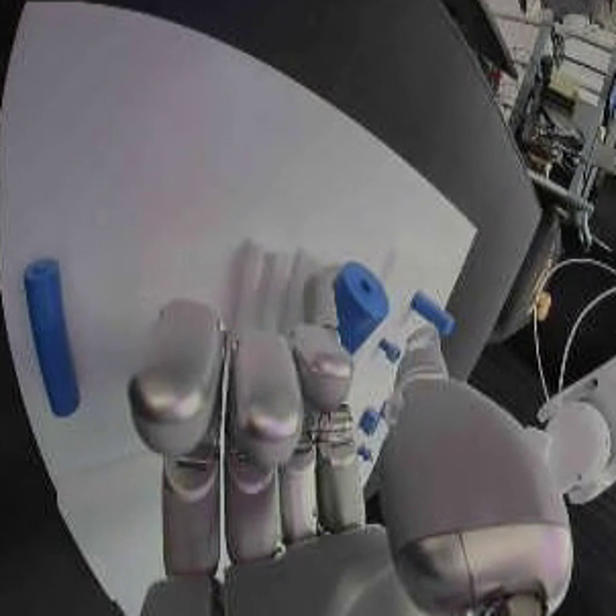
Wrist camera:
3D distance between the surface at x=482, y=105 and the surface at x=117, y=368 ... 31.5 centimeters
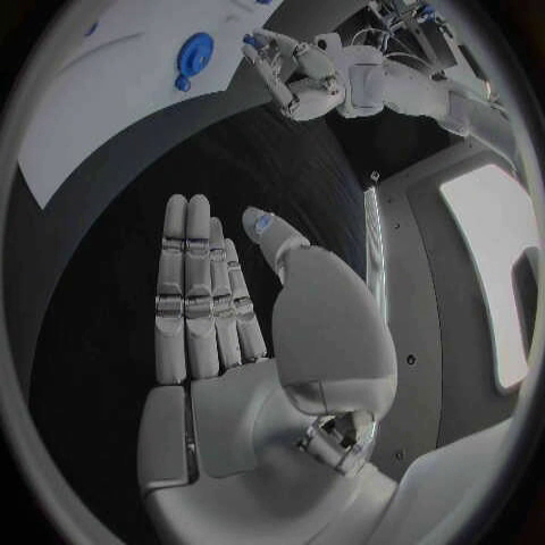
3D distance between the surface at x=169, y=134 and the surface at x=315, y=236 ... 106.4 centimeters
